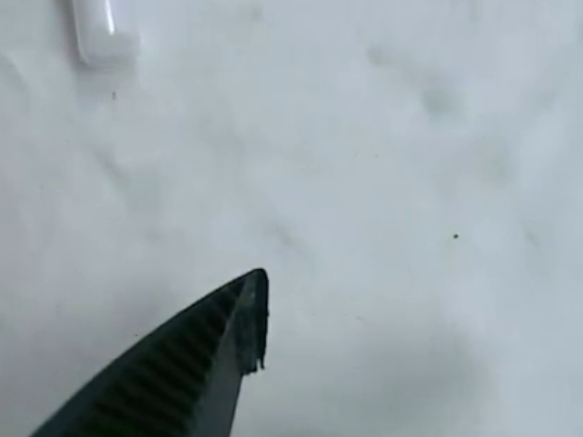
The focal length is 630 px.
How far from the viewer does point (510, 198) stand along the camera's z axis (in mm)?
188

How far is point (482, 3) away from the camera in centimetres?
21.6

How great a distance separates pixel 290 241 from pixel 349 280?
0.068 feet

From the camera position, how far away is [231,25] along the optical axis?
0.706 feet

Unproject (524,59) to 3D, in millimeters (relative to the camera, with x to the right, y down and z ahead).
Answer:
(77, -52, 207)

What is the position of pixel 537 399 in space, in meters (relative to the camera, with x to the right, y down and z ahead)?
(0.066, 0.048, 0.167)

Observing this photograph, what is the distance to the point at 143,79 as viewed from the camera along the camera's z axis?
8.10 inches

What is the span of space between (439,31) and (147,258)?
12.1 cm

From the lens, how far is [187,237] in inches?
7.33

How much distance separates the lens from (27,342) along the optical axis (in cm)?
17.7

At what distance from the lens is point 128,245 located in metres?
0.19

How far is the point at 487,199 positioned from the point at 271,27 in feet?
0.30

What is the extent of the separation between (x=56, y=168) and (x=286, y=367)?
3.65 inches

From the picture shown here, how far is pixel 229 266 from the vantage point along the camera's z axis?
7.19 inches

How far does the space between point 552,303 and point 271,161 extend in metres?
0.09

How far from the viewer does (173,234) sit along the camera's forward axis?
0.19m

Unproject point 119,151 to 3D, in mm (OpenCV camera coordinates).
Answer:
(-53, -21, 197)
